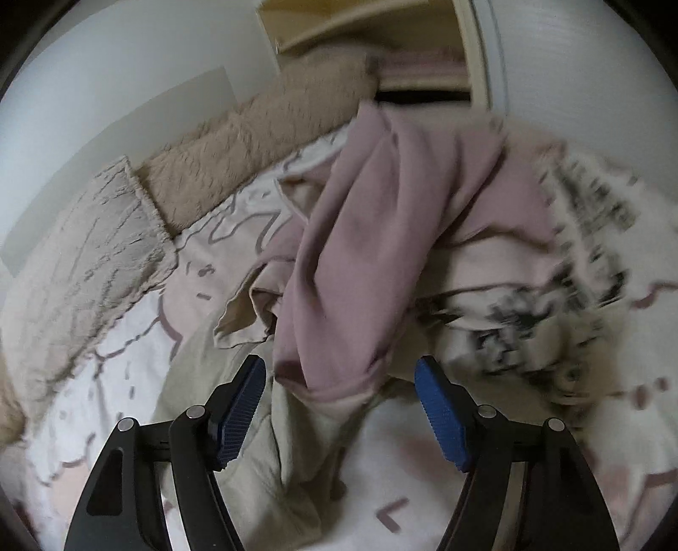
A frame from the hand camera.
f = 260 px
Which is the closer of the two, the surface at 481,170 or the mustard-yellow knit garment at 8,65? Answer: I don't see any mustard-yellow knit garment in this image.
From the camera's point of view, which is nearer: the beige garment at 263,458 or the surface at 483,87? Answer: It's the beige garment at 263,458.
